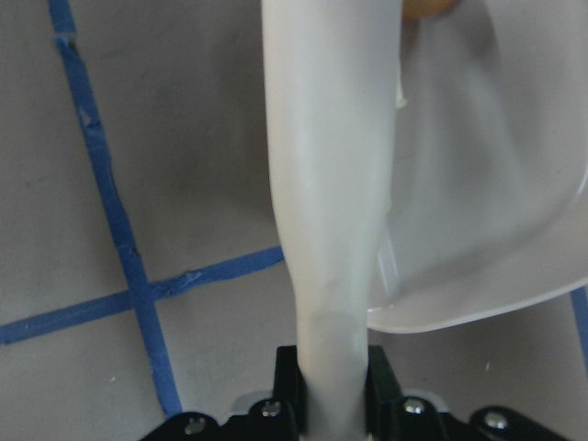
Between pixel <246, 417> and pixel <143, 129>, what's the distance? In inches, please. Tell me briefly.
The segment joining pixel <246, 417> and pixel <143, 129> has a length of 6.2 in.
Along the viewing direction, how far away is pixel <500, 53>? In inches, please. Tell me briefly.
Seen from the camera, pixel <500, 53> lies at a depth of 9.4 in.
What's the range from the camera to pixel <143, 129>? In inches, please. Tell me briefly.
The distance from the camera to pixel <143, 129> is 8.5 in.
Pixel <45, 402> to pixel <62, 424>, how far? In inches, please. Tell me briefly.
The vector from pixel <45, 402> to pixel <62, 424> has a length of 0.5 in.
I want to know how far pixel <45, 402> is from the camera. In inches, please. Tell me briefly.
Pixel <45, 402> sits 8.4 in from the camera.
